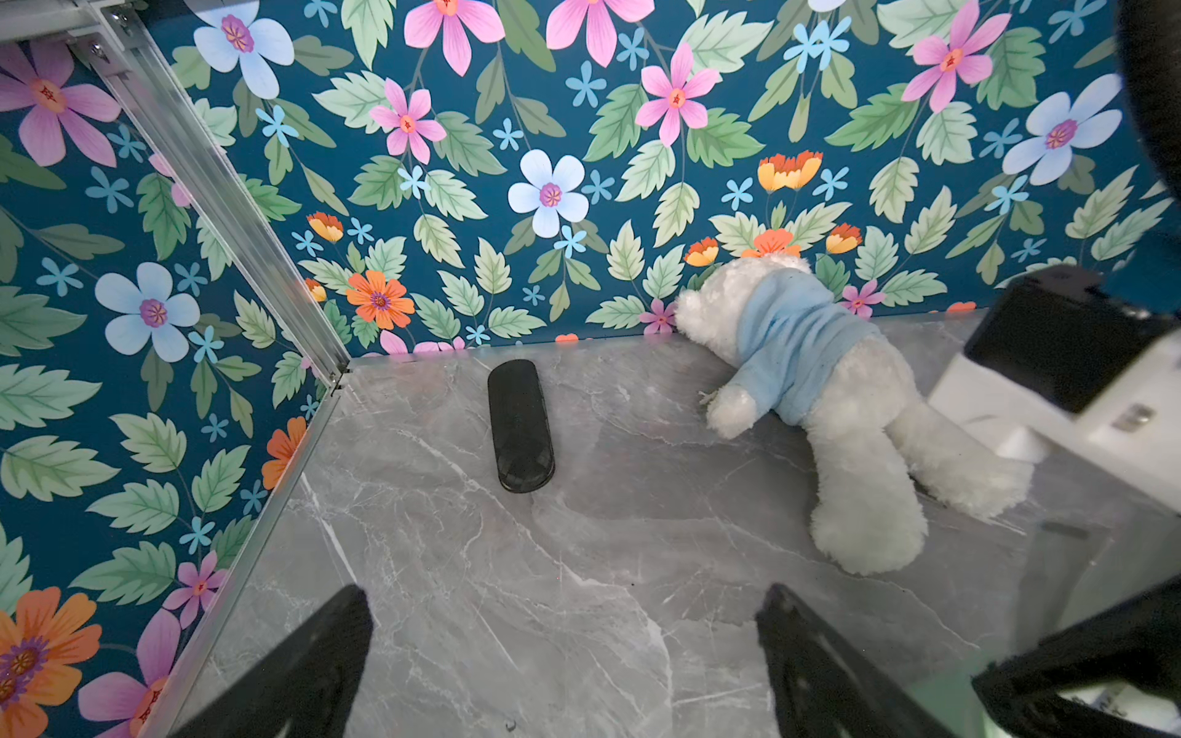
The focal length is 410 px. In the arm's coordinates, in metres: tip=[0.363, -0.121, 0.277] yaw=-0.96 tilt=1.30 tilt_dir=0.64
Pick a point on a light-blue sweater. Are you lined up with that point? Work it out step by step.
Light-blue sweater: at (817, 380)
Going straight down, the gripper lands: below the picture
Error right in the picture ≈ 0.194 m
Error up in the picture ≈ 0.217 m
Picture right, in the arm's axes = (cos(yaw), sin(yaw)) = (cos(-0.96), sin(-0.96)) = (0.574, -0.819)
Picture up, in the arm's axes = (-sin(yaw), cos(yaw)) = (0.819, 0.574)
Move = error right · picture right + error up · picture up = 0.194 · (0.574, -0.819) + 0.217 · (0.819, 0.574) = (0.289, -0.034) m
Goal = tip + move = (0.363, -0.121) + (0.289, -0.034) = (0.652, -0.155) m
Distance to move = √(0.289² + (-0.034)²) = 0.291 m
Lined up (within 0.02 m)? 0.291 ≥ 0.02, so no
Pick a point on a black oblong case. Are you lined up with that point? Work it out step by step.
Black oblong case: at (521, 425)
Going straight down, the gripper lands: below the picture
Error right in the picture ≈ -0.074 m
Error up in the picture ≈ 0.245 m
Picture right, in the arm's axes = (cos(yaw), sin(yaw)) = (cos(-0.96), sin(-0.96)) = (0.574, -0.819)
Picture up, in the arm's axes = (-sin(yaw), cos(yaw)) = (0.819, 0.574)
Move = error right · picture right + error up · picture up = -0.074 · (0.574, -0.819) + 0.245 · (0.819, 0.574) = (0.158, 0.201) m
Goal = tip + move = (0.363, -0.121) + (0.158, 0.201) = (0.521, 0.080) m
Distance to move = √(0.158² + 0.201²) = 0.256 m
Lined up (within 0.02 m)? 0.256 ≥ 0.02, so no
